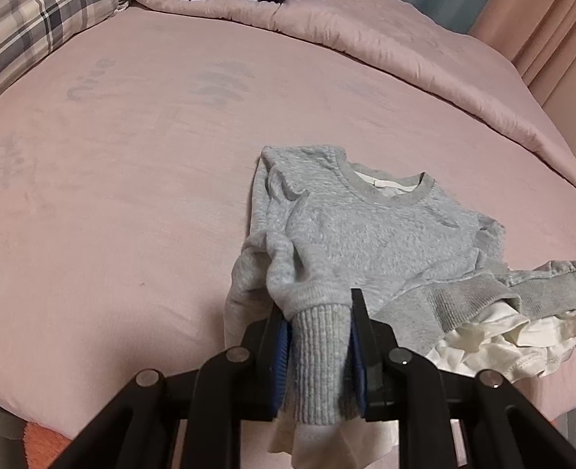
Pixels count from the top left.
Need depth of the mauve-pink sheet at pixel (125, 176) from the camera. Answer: I'd estimate 28.7 centimeters.
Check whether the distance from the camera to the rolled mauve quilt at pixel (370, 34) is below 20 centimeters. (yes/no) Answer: No.
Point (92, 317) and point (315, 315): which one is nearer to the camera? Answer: The nearer one is point (315, 315).
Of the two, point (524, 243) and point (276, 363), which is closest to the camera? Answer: Point (276, 363) is closest.
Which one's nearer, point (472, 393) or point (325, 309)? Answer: Looks like point (472, 393).
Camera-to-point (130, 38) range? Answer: Around 44.1 centimeters.
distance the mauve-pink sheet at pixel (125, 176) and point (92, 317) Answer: Roughly 15.3 centimeters in a straight line.
